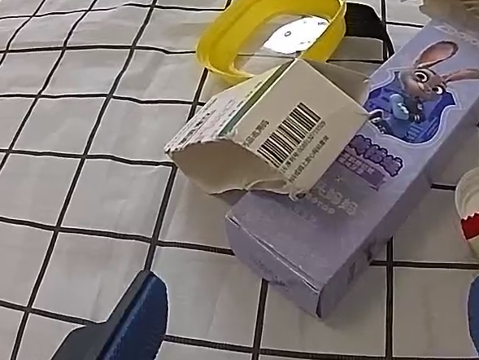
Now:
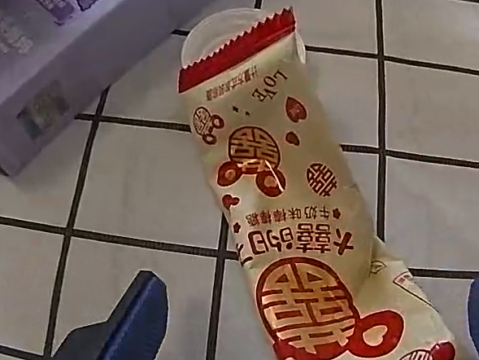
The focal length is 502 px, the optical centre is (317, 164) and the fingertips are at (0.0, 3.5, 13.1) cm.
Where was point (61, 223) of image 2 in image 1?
[380, 353]
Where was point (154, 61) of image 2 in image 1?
[423, 212]
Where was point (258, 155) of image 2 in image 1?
out of view
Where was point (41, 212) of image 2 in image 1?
[359, 346]
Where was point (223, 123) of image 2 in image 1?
out of view
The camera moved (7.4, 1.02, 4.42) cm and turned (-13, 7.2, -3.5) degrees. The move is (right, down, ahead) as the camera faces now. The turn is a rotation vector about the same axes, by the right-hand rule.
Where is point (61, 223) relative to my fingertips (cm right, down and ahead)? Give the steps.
In image 1: (380, 353)
Lens distortion: too large to triangulate
Depth ≈ 13.6 cm
Right of the camera ≈ -7.7 cm
Down from the camera ≈ 1.8 cm
From the fingertips = (right, down, depth) − fingertips = (-7.7, 1.8, 13.6) − (0.0, 3.5, 13.1) = (-7.7, -1.7, 0.5) cm
Between the fingers? no
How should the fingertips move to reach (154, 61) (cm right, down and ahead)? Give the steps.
In image 1: (423, 212)
Lens distortion: large, but it mostly cancels out here
Corrected for the turn = (423, 212) rotated by (13, -7.2, 3.5) degrees = (359, 102)
Disparity in x = 359 − 154 = 205 px
Pixels from centre = 359 − 317 = 42 px
Depth = (focal length × move right − pixels from centre × move ahead) ÷ disparity = (502 × 7.4 − 42 × 4.42) ÷ 205 = (3714.8 − 185.64) ÷ 205 = 3529.16 ÷ 205 = 17.2 cm
Right of the camera ≈ -5.9 cm
Down from the camera ≈ -3.7 cm
From the fingertips = (right, down, depth) − fingertips = (-5.9, -3.7, 17.2) − (0.0, 3.5, 13.1) = (-5.9, -7.2, 4.1) cm
Between the fingers? no
